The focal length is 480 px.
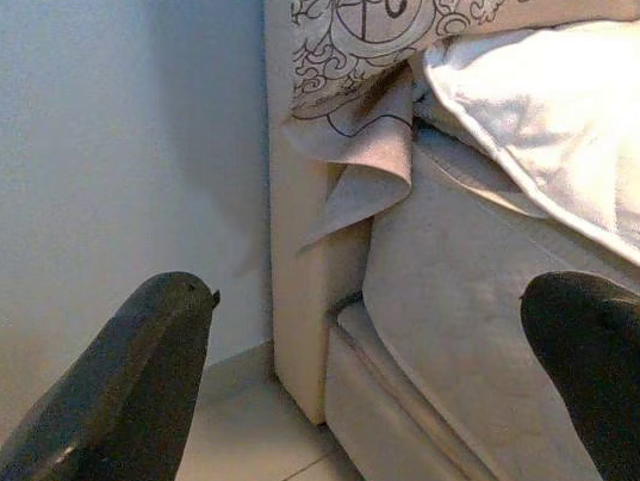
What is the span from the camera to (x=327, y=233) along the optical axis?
1.705 ft

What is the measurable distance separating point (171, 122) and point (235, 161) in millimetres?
93

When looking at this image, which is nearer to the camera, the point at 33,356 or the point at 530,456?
the point at 530,456

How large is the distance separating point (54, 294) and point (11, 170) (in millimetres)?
164

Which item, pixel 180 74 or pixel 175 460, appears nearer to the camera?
pixel 175 460

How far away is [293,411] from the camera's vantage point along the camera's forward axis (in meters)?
0.777

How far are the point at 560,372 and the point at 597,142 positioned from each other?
26.4cm

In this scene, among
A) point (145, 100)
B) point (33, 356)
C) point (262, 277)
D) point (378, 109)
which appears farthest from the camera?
point (262, 277)

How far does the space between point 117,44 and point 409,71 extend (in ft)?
0.944

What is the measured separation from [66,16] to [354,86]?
0.276 meters

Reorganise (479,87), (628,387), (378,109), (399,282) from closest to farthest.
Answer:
(628,387), (479,87), (378,109), (399,282)

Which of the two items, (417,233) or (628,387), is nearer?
(628,387)

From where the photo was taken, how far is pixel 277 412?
0.773 metres

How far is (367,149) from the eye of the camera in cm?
39.4

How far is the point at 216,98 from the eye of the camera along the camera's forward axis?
55.0 cm

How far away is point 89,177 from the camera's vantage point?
529 mm

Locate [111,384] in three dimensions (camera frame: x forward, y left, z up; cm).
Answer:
(6.4, 2.7, -1.9)

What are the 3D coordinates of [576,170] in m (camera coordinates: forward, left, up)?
(0.302, -0.163, 0.044)

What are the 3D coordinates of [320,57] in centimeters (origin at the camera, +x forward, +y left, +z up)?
(33.6, 0.0, 12.6)

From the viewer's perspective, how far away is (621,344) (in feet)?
0.236

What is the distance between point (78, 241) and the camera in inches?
22.11

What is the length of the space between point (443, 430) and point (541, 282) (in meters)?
0.414

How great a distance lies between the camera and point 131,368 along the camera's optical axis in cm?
6.7
